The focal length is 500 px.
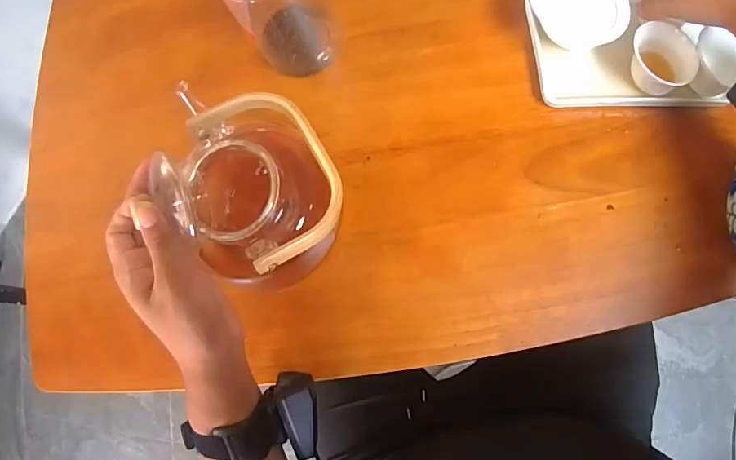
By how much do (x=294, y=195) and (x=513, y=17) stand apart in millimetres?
272

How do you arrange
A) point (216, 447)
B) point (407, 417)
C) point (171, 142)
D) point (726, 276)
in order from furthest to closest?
point (407, 417)
point (171, 142)
point (726, 276)
point (216, 447)

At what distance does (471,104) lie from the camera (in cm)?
43.4

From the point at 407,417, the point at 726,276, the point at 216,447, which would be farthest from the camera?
the point at 407,417

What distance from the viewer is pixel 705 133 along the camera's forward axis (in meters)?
0.392

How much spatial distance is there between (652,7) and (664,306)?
26.1cm

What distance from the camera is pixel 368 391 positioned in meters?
0.606

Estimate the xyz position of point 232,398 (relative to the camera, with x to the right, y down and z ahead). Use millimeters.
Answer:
(-95, 118, 329)

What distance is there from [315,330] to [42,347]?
1.062 feet

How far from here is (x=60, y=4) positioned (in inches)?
21.60

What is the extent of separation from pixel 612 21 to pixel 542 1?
0.066 meters

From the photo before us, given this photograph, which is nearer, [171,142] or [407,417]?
[171,142]

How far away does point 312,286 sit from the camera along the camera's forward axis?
429 millimetres

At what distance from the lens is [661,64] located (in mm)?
385

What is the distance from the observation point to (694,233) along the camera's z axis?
1.259 feet

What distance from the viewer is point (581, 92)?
1.346ft

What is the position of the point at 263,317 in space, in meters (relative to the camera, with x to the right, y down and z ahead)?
(-0.091, 0.077, 0.430)

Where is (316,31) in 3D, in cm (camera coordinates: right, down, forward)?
(-5.0, -19.3, 46.0)

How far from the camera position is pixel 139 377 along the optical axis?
1.473 ft

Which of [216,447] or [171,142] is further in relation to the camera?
[171,142]

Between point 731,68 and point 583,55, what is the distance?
15.4 cm

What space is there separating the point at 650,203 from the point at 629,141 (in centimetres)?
5.9
